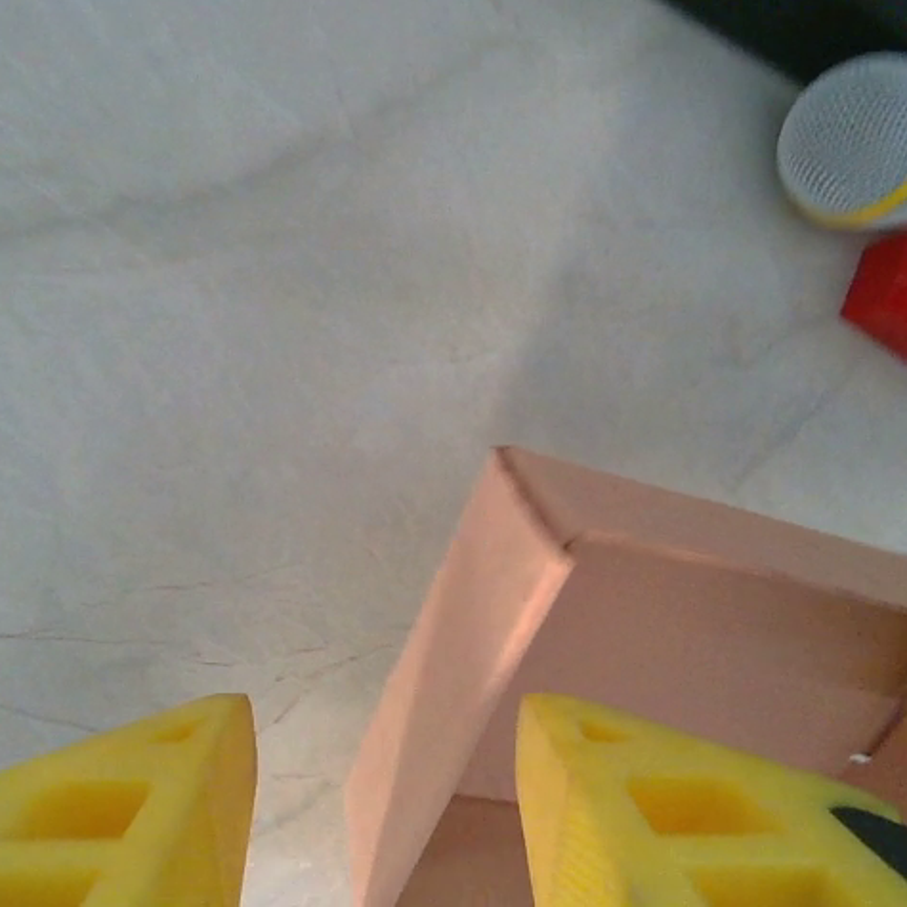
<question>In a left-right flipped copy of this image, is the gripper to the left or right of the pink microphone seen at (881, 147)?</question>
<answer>right</answer>
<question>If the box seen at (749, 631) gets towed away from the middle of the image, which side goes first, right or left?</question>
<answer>right</answer>
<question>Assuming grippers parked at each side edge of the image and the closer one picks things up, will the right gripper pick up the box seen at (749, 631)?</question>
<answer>yes</answer>
